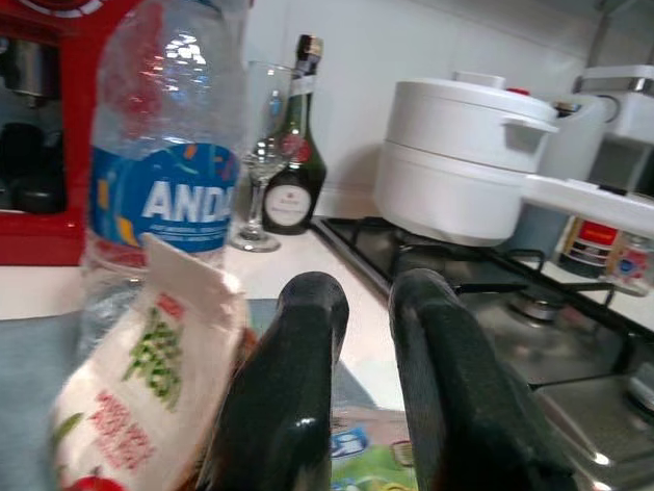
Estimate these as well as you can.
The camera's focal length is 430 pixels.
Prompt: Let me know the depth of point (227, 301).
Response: 5.0 in

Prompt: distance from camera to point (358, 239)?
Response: 21.0 in

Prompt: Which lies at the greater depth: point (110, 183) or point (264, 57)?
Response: point (264, 57)

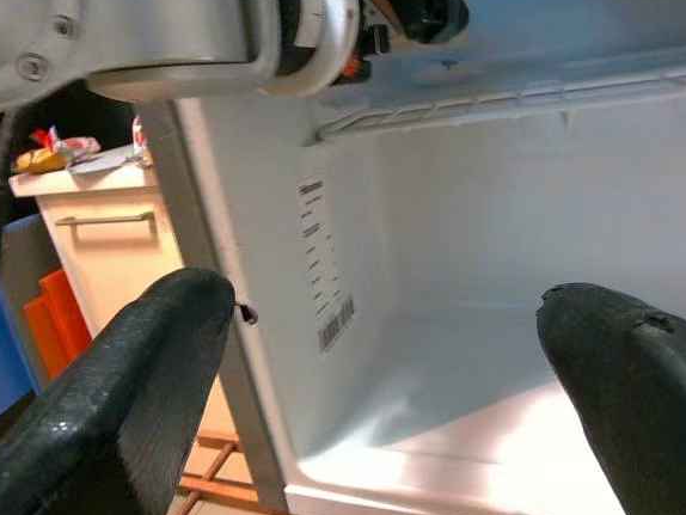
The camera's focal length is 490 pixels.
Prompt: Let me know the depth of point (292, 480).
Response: 11.6 in

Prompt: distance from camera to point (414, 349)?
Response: 14.8 in

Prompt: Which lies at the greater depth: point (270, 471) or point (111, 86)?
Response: point (270, 471)

